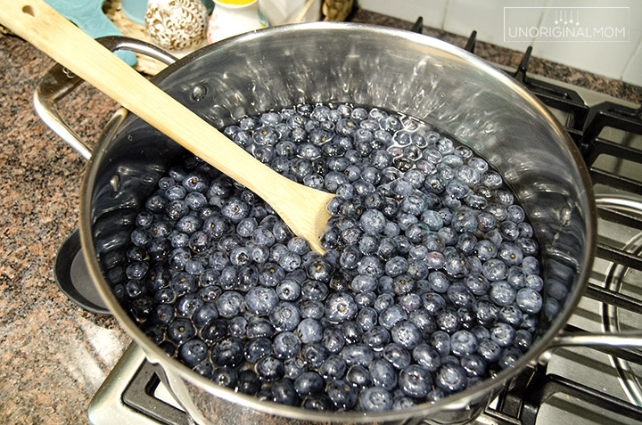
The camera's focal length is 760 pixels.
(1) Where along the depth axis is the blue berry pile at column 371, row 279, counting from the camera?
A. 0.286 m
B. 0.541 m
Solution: B.
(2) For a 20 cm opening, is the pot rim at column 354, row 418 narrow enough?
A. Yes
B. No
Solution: B.
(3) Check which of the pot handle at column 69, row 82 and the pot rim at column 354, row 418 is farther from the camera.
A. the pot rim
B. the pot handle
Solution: B.
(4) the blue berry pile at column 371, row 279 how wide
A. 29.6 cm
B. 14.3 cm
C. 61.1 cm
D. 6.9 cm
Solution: A.
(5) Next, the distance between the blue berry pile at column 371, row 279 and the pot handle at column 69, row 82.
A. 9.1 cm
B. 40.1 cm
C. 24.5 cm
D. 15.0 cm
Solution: C.
